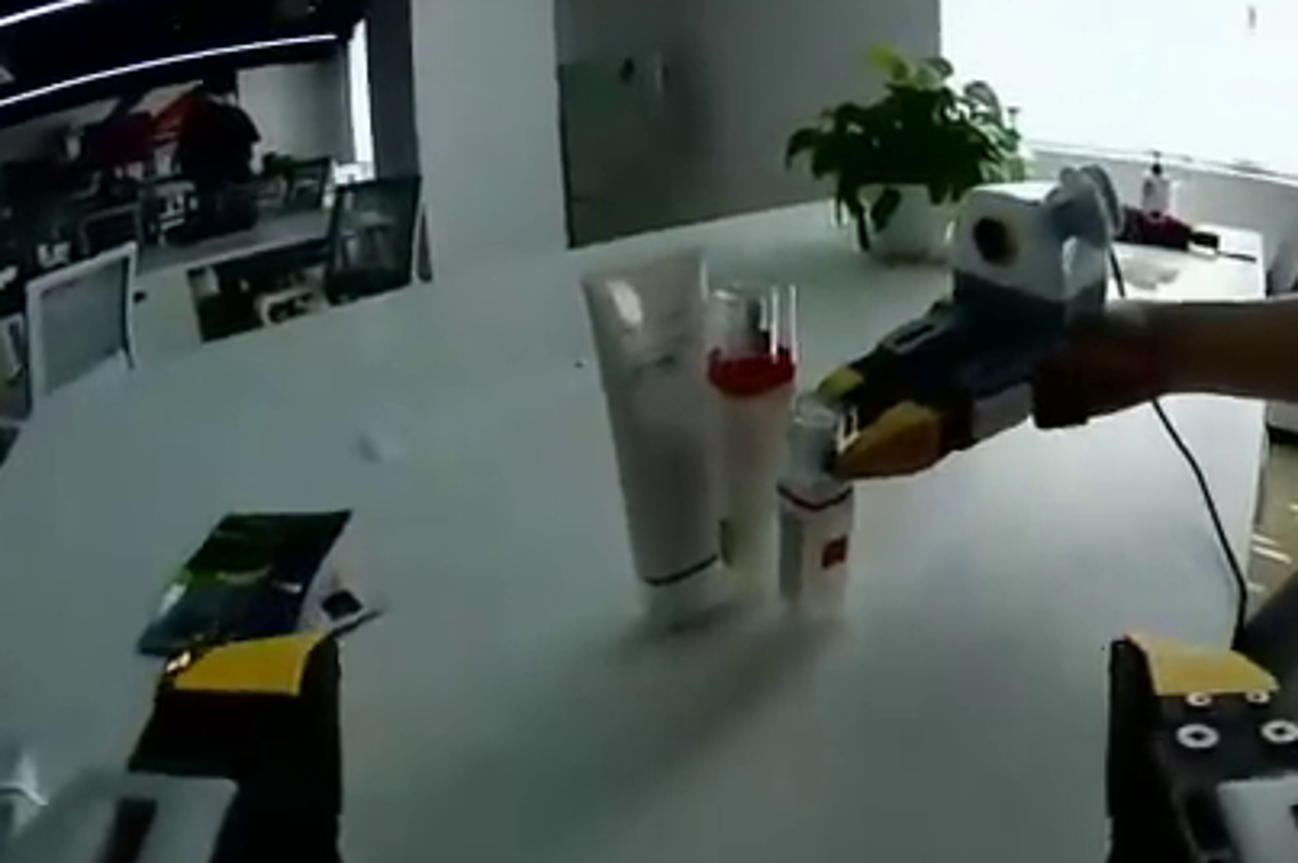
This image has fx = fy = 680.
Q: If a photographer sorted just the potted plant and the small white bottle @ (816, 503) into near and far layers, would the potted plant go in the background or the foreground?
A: the background
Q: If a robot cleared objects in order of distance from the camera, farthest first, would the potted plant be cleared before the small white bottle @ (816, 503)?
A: yes
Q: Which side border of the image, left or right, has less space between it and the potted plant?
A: right
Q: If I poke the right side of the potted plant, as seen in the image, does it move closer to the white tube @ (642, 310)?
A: yes
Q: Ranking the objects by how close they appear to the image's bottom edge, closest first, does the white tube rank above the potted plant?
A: yes
